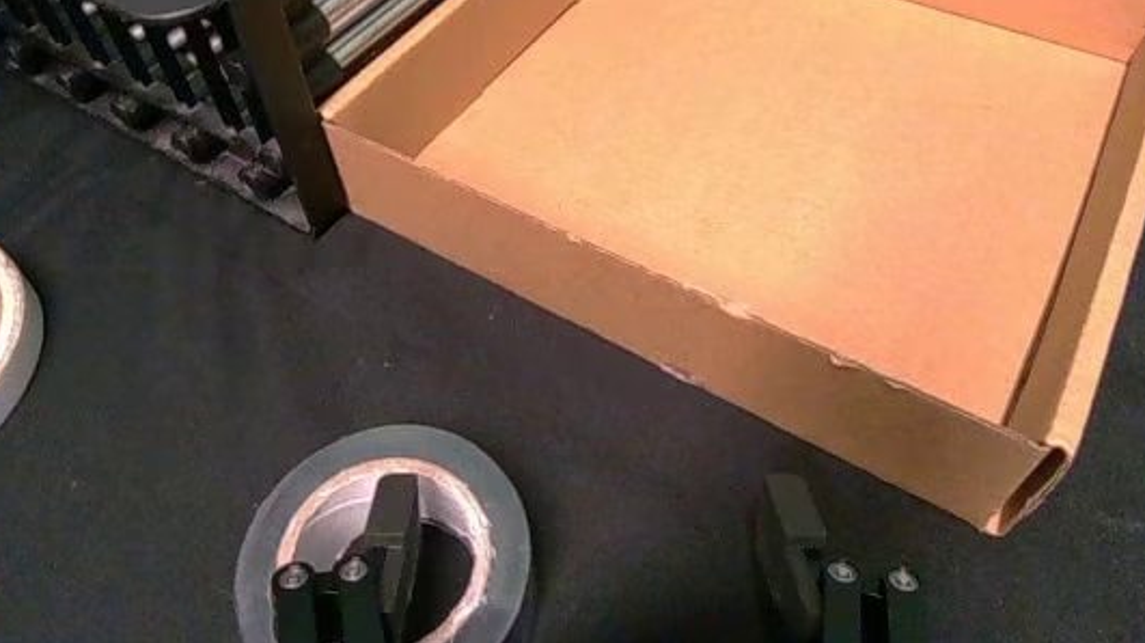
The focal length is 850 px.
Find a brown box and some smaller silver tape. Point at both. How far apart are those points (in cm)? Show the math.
Brown box: at (818, 137), depth ≈ 28.3 cm
Smaller silver tape: at (309, 518), depth ≈ 18.0 cm
Offset in the image plane ≈ 16.8 cm
Depth offset = 28.3 - 18.0 = 10.3 cm
Total distance = √(offset in the image plane² + depth offset²) = √(16.8² + 10.3²) = 19.7 cm
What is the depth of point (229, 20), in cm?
20.3
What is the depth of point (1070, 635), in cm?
17.7
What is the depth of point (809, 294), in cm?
24.0
